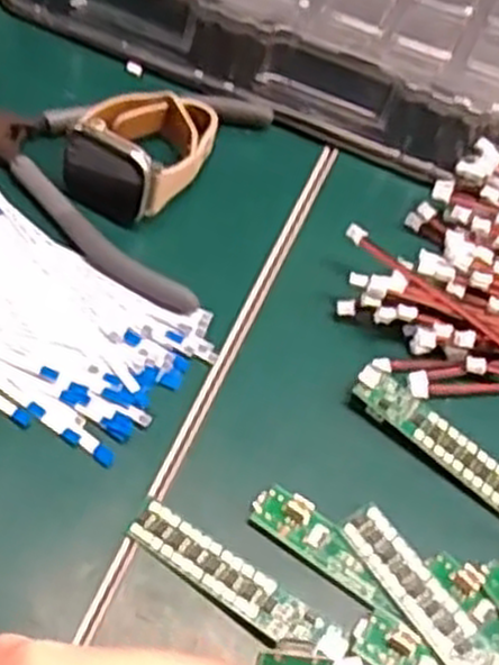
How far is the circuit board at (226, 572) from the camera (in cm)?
29.7
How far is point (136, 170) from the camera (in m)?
0.354
